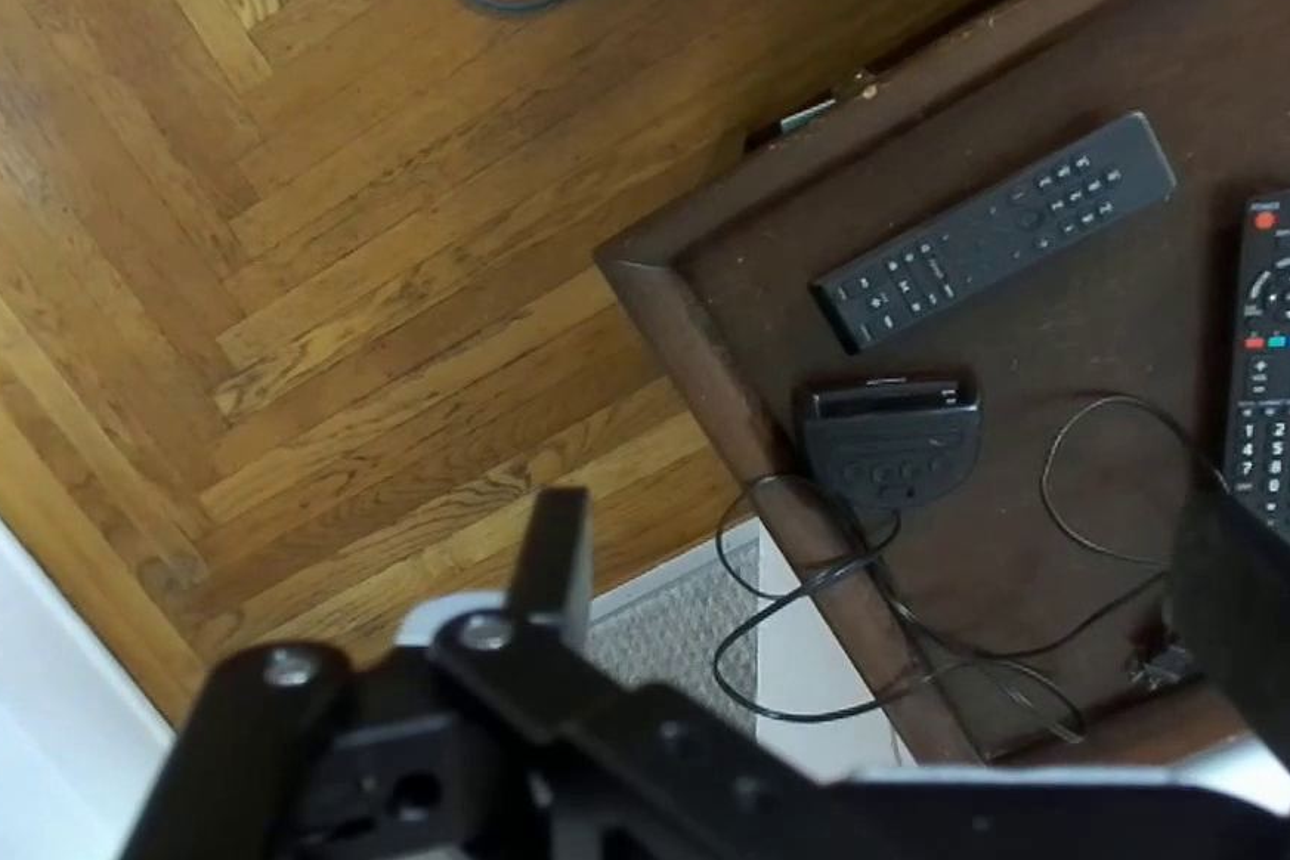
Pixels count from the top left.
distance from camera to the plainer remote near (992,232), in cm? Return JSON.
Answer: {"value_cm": 53.9}
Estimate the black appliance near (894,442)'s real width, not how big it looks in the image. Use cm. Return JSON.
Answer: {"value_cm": 8.8}
